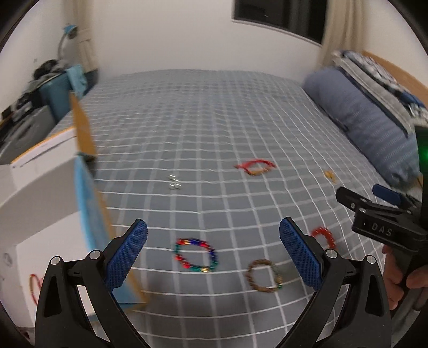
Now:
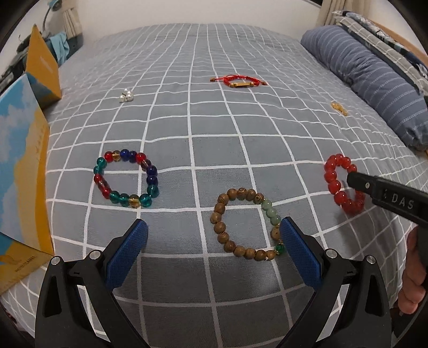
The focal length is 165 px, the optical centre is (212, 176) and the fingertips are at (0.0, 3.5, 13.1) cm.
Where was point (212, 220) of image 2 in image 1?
[246, 275]
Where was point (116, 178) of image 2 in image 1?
[189, 255]
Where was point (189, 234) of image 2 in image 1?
[235, 283]
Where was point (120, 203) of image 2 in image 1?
[196, 270]
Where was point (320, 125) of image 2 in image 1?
[311, 203]
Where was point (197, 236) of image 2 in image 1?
[239, 283]
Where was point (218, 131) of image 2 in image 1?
[246, 223]
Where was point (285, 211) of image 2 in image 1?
[282, 268]
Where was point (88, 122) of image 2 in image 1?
[150, 206]
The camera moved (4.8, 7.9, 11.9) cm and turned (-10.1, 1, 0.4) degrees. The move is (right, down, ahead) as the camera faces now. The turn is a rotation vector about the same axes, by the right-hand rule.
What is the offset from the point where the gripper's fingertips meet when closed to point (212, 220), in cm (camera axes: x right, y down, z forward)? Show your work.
In image 1: (246, 275)
Lens distortion: too large to triangulate
Depth by eye: about 11.8 cm
Right of the camera: about 0.0 cm
Down from the camera: about 3.3 cm
From the fingertips = (right, down, depth) - fingertips = (0.0, 3.3, 11.8) - (0.0, 3.5, 13.1) = (0.0, -0.2, -1.3) cm
Would closing now pinch that exact spot? yes
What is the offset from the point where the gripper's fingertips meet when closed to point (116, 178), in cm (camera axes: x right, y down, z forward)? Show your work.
In image 1: (189, 255)
Lens distortion: too large to triangulate
Depth by eye: about 13.2 cm
Right of the camera: about -8.8 cm
Down from the camera: about 0.2 cm
From the fingertips = (right, down, depth) - fingertips = (-8.8, 0.2, 13.2) - (0.0, 3.5, 13.1) = (-8.8, -3.3, 0.1) cm
Would closing now pinch that exact spot? no
